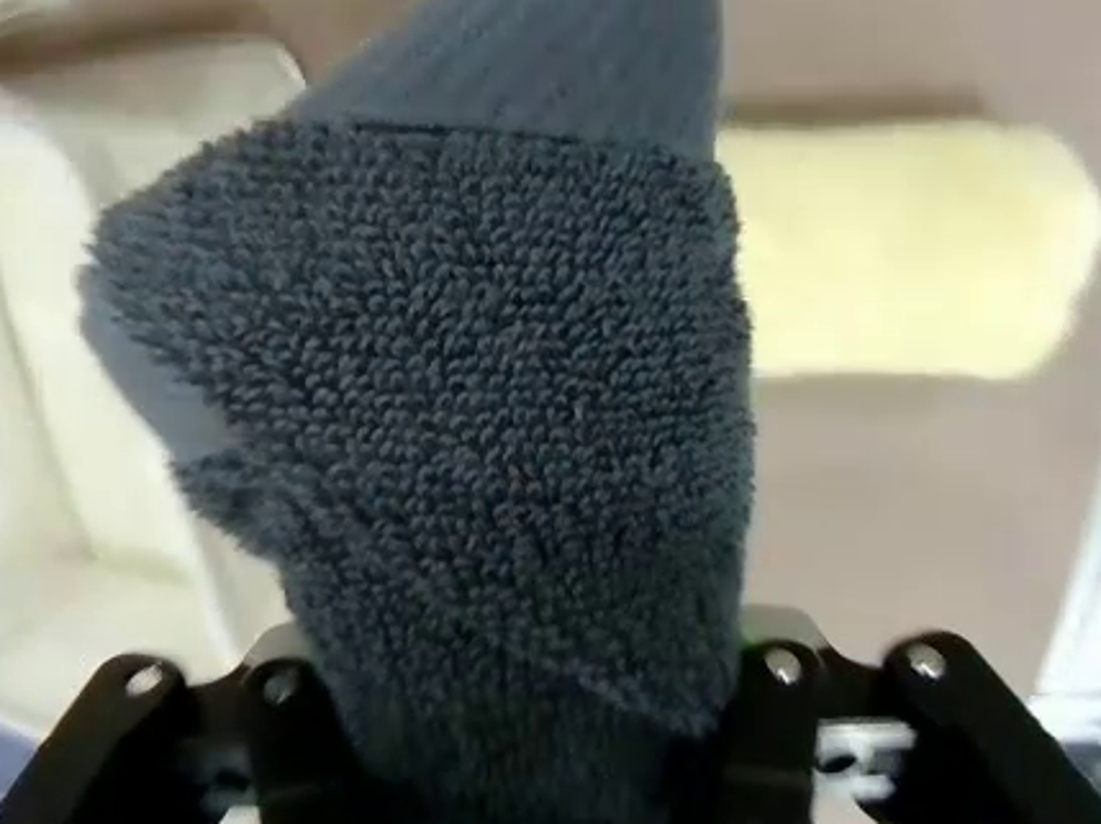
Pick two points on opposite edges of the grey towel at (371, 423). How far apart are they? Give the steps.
Physical size ≈ 6.2 cm
Endpoints: (163, 443), (751, 388)
Size in the image = √((751 - 163)² + (443 - 388)²) = 591 px
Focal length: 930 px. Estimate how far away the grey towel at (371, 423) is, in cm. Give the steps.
Distance from the camera = focal length × physical size / size in the image = 930 × 6.2 / 591 = 9.8 cm
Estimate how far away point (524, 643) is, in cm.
9.0
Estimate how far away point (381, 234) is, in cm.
8.9
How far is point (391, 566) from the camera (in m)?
0.089
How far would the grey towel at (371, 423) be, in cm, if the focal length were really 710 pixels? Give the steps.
Distance from the camera = focal length × physical size / size in the image = 710 × 6.2 / 591 = 7.4 cm
